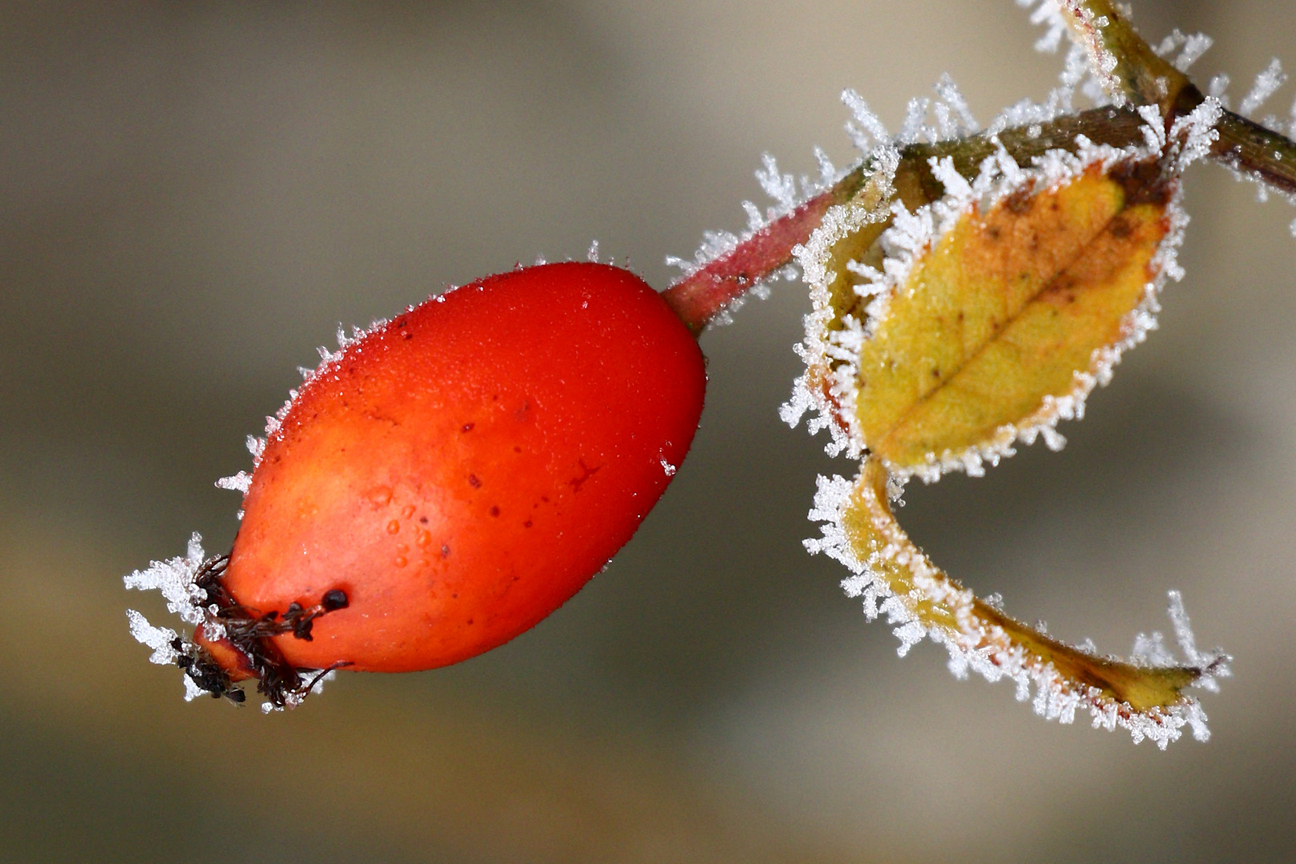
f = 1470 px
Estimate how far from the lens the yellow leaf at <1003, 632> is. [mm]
~46 millimetres.
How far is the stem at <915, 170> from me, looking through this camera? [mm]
~50 millimetres.
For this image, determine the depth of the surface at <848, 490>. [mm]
~46 millimetres.
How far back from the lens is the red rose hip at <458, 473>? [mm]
~47 millimetres.
